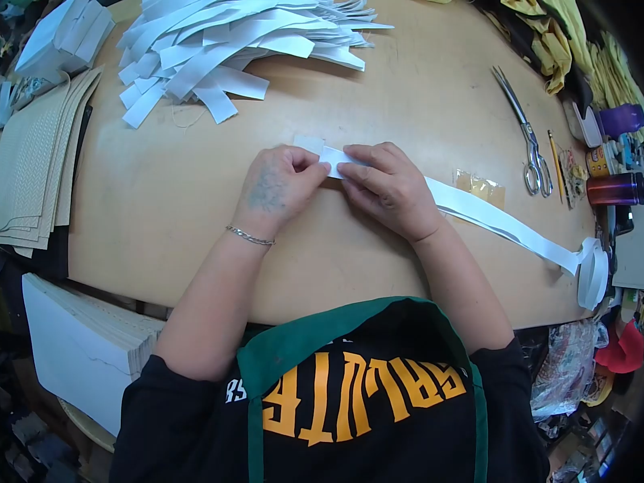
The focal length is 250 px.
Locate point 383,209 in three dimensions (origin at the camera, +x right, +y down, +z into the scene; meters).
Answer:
(0.061, -0.032, 0.242)

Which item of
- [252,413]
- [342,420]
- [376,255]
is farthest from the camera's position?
[376,255]

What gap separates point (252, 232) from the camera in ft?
0.640

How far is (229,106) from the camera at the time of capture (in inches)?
9.87

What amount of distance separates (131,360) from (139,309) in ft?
0.436

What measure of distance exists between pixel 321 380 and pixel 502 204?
34.6 cm

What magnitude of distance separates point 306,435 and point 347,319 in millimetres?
95

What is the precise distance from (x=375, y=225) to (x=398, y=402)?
193 millimetres

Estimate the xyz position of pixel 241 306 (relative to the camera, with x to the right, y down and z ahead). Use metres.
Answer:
(-0.074, 0.060, 0.216)

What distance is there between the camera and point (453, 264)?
234mm

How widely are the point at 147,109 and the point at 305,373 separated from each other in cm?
37.9

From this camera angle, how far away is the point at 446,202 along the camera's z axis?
289 millimetres

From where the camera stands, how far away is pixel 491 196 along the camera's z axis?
0.986 ft

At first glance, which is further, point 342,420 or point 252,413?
point 342,420

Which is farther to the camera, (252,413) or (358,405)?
(358,405)

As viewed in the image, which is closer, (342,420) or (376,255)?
(342,420)

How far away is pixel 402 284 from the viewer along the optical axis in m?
0.289

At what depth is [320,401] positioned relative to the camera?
163mm

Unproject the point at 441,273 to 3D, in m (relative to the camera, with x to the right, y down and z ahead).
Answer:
(0.128, 0.033, 0.241)

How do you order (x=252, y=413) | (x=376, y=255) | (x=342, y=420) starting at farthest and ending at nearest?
1. (x=376, y=255)
2. (x=342, y=420)
3. (x=252, y=413)

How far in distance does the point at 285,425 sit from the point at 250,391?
37 millimetres

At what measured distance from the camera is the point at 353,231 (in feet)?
0.943

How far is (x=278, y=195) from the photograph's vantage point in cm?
19.7
